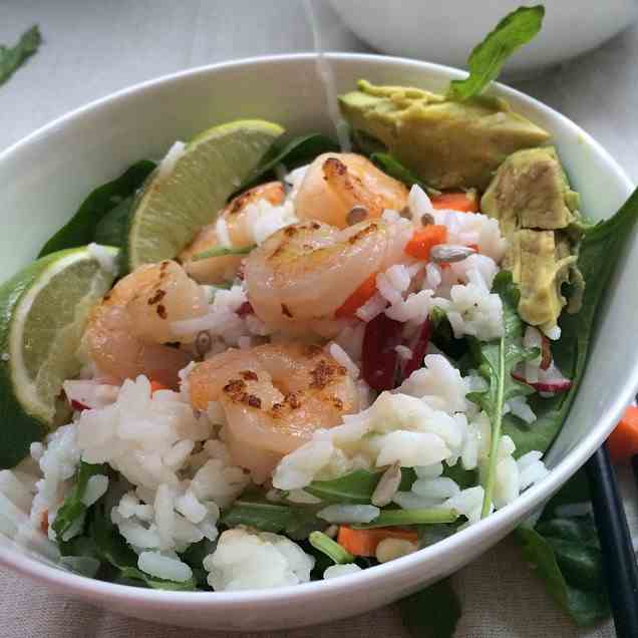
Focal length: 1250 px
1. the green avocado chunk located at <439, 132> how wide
2.6 centimeters
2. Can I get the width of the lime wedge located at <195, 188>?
2.3 centimeters
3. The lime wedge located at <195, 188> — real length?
5.9 centimeters
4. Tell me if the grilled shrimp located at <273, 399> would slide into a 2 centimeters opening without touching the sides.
no
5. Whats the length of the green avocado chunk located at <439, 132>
6.1 centimeters
